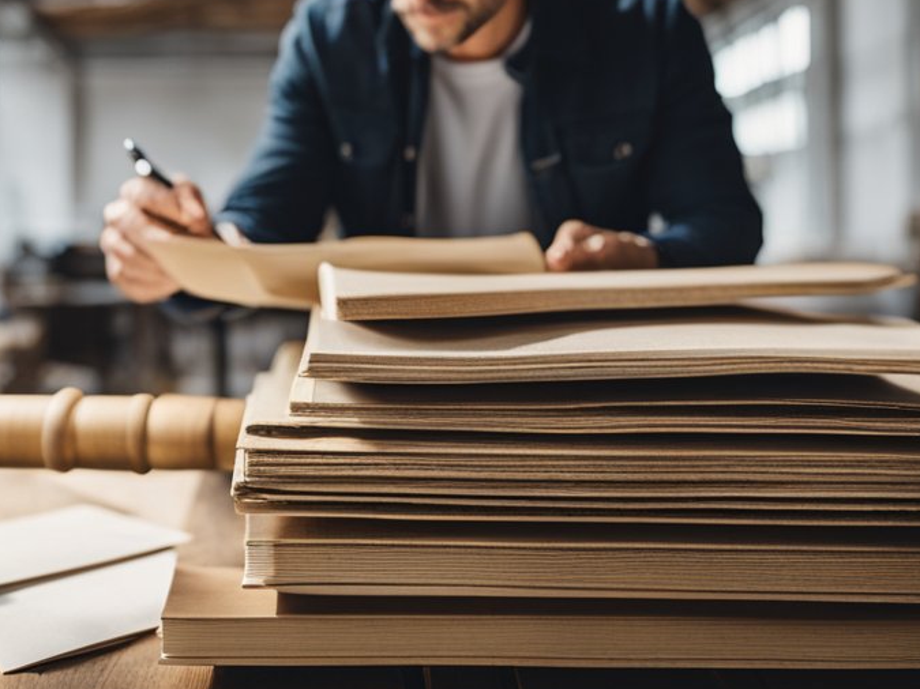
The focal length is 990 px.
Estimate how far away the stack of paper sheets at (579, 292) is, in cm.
55.2
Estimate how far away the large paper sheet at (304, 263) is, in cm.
73.5
